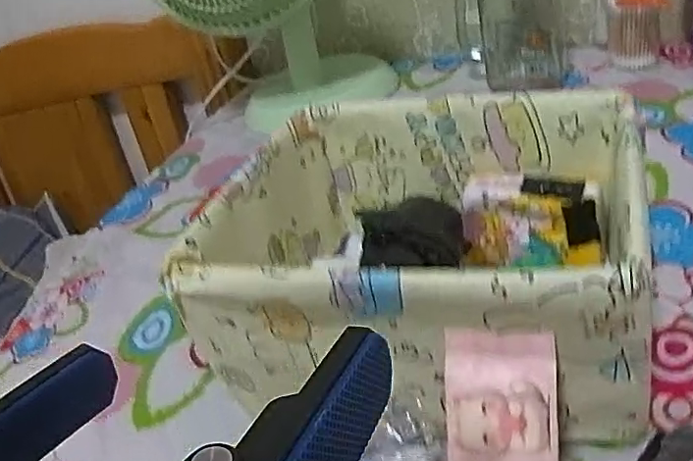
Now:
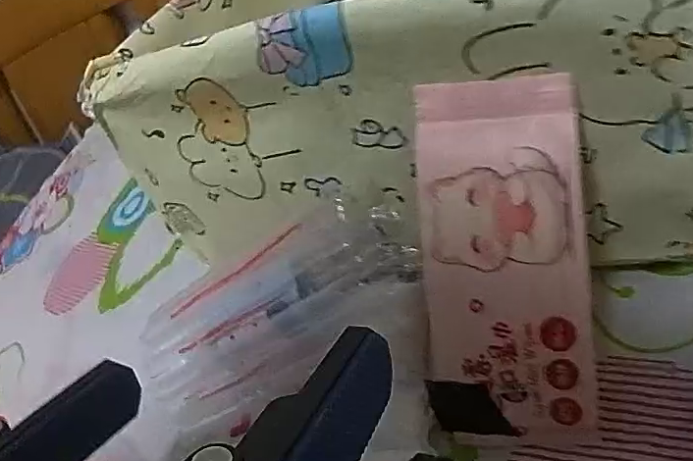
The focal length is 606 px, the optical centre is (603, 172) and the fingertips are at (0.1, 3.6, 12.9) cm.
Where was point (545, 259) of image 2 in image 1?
[531, 450]
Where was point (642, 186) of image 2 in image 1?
[595, 399]
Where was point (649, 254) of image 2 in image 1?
[597, 435]
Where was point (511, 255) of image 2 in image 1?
[509, 446]
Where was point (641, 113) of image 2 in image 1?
[599, 357]
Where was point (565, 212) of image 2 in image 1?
[547, 422]
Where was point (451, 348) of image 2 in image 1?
out of view
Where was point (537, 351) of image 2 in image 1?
out of view
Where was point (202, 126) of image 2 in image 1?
[270, 325]
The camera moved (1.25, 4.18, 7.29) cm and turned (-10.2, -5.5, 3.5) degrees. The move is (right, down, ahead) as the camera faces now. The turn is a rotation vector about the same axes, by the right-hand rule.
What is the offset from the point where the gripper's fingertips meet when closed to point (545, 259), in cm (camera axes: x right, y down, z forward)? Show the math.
Same point in image 1: (531, 450)
Lens distortion: too large to triangulate
Depth ≈ 13.6 cm
Right of the camera = (x - centre x) × depth / focal length = (545 - 603) × 13.6 / 606 = -1.3 cm
Down from the camera = (y - centre y) × depth / focal length = (259 - 172) × 13.6 / 606 = 2.0 cm
Offset = (right, down, depth) - fingertips = (-1.3, 2.0, 13.6) - (0.1, 3.6, 12.9) = (-1.4, -1.6, 0.7) cm
Is that point where the fingertips would close? maybe
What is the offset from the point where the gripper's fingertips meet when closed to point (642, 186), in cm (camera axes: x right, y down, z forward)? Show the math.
Same point in image 1: (595, 399)
Lens distortion: too large to triangulate
Depth ≈ 15.8 cm
Right of the camera = (x - centre x) × depth / focal length = (642 - 603) × 15.8 / 606 = 1.0 cm
Down from the camera = (y - centre y) × depth / focal length = (186 - 172) × 15.8 / 606 = 0.4 cm
Offset = (right, down, depth) - fingertips = (1.0, 0.4, 15.8) - (0.1, 3.6, 12.9) = (0.9, -3.2, 2.9) cm
Is that point where the fingertips would close? no
